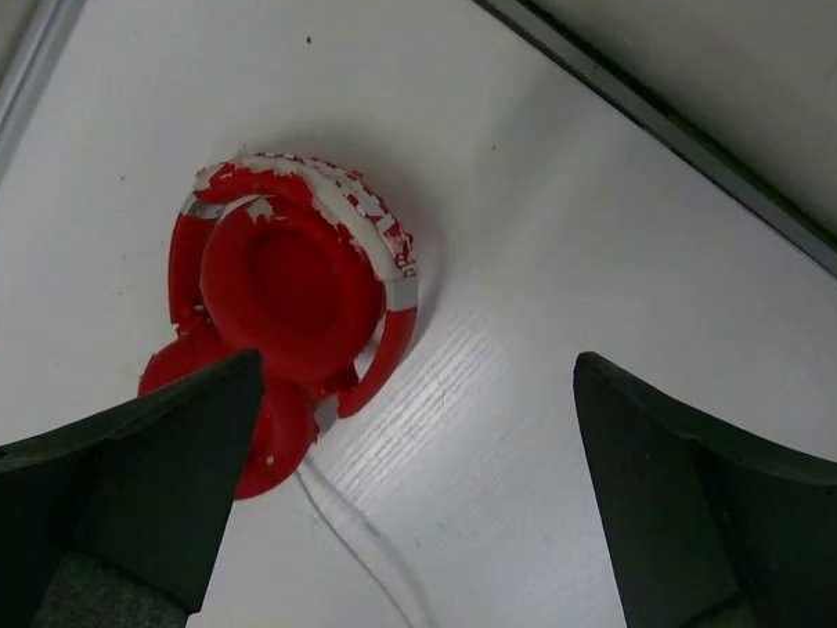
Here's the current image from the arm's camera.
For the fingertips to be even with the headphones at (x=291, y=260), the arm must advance nine centimetres.
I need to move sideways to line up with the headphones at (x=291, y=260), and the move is six centimetres to the left.
